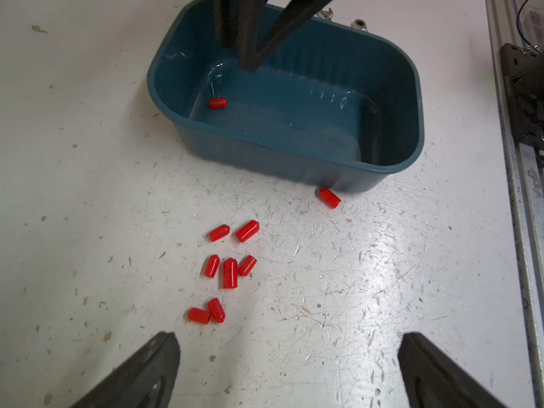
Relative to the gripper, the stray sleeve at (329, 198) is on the right.
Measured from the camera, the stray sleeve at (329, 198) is 24.2 centimeters away.
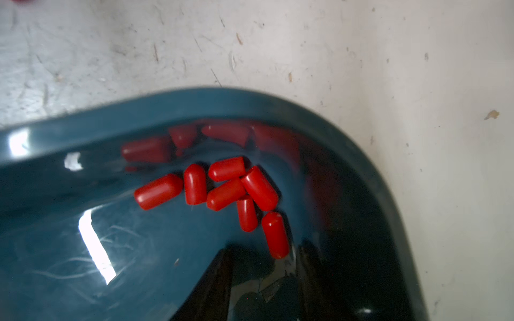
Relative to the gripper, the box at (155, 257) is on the left.
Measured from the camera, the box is 9.1 centimeters away.
